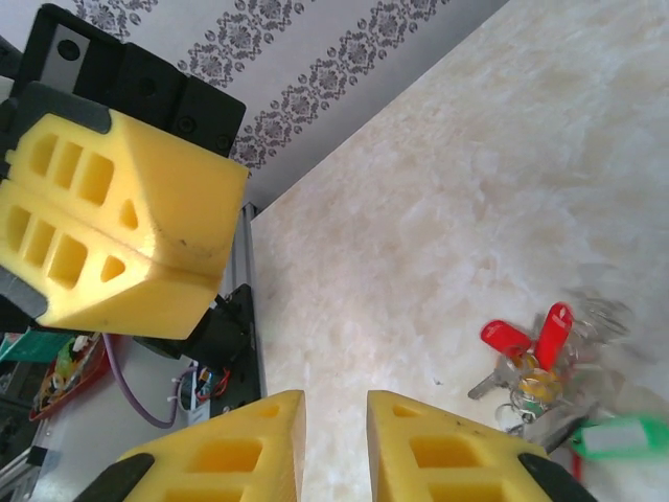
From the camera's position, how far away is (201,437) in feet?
0.229

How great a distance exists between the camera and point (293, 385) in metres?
0.424

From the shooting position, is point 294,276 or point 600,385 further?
point 294,276

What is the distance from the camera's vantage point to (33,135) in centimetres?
10.1

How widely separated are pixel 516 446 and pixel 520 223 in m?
0.327

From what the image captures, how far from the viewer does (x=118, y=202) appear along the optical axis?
0.083 metres

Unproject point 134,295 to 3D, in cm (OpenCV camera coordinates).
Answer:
(-4.0, 0.8, 8.2)

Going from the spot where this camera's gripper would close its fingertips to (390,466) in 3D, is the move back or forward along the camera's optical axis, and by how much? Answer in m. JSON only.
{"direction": "back", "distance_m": 0.032}

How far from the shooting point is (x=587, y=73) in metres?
0.405

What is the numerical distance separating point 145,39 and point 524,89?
0.503 metres

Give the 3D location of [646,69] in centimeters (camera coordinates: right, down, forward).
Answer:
(27.9, -16.6, 36.4)

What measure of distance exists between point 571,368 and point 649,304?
0.064 meters

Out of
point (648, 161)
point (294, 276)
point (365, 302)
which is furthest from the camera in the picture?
point (294, 276)

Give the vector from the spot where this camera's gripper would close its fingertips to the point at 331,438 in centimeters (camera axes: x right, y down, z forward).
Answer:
(-0.3, 12.5, 26.4)

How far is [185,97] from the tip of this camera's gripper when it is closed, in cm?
11.6

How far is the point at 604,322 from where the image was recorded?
272 millimetres

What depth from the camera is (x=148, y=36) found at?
56.8 cm

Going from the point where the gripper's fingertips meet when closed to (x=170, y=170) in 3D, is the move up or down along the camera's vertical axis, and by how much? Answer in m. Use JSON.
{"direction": "up", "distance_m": 0.053}

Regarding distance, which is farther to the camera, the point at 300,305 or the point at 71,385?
the point at 71,385

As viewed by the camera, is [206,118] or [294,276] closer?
[206,118]

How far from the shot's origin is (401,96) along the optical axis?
619 millimetres

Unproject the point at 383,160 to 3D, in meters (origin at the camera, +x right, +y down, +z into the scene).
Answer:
(0.065, -0.128, 0.554)

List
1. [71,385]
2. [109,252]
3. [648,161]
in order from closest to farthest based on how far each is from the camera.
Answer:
[109,252], [648,161], [71,385]

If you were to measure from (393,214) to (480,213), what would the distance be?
10.9cm

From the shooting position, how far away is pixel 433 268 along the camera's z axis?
393mm

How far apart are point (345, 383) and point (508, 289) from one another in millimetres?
168

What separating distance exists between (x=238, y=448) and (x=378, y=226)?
42.0 cm
